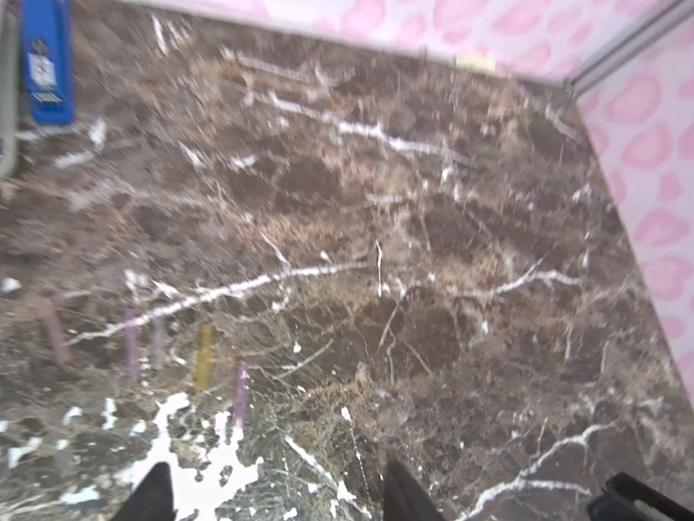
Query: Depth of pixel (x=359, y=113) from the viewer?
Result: 46.5 cm, roughly.
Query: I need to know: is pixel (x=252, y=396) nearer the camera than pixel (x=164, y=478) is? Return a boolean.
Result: False
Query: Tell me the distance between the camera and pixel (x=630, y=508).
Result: Maybe 21.3 cm.
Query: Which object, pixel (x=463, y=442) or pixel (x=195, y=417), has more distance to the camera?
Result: I think pixel (x=463, y=442).
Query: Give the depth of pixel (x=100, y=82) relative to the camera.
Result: It's 32.7 cm away.
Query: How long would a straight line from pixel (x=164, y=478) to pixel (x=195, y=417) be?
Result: About 22.0 cm apart.
